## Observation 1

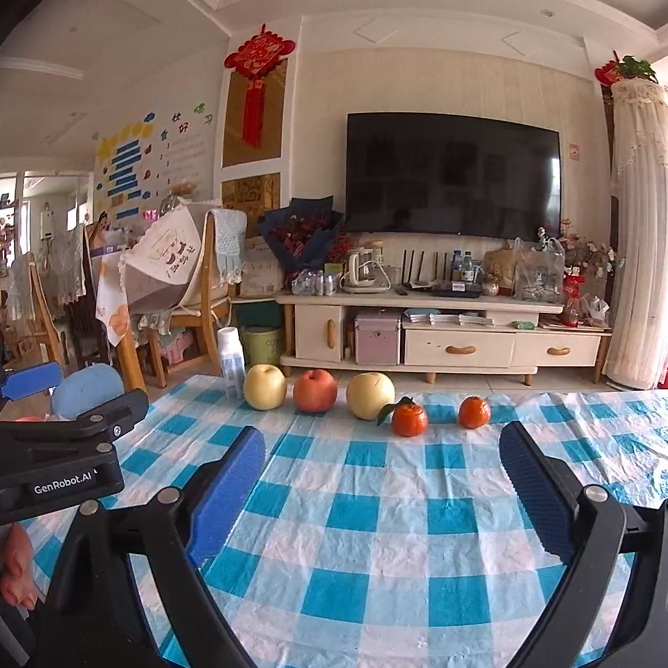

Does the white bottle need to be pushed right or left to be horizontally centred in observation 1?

right

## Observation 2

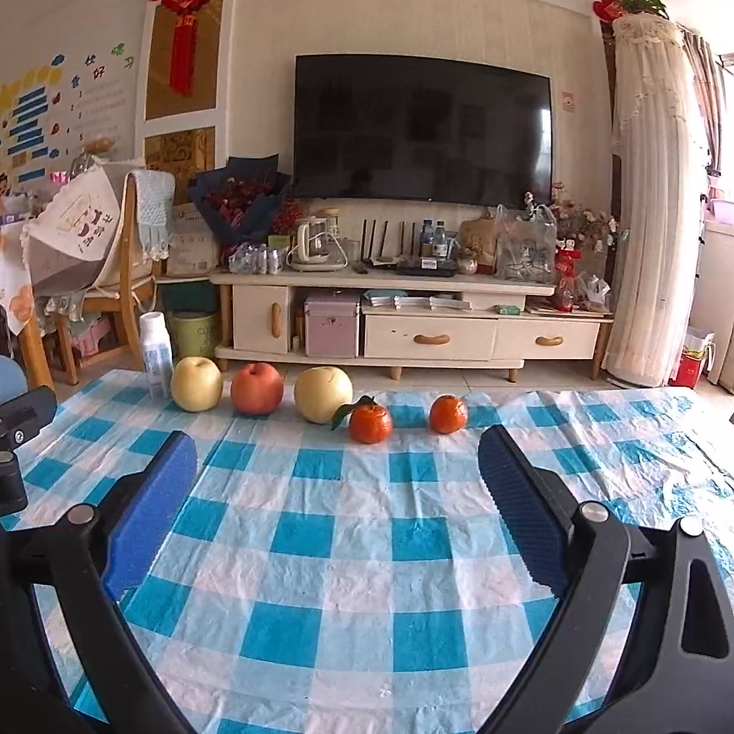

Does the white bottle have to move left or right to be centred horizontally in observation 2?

right

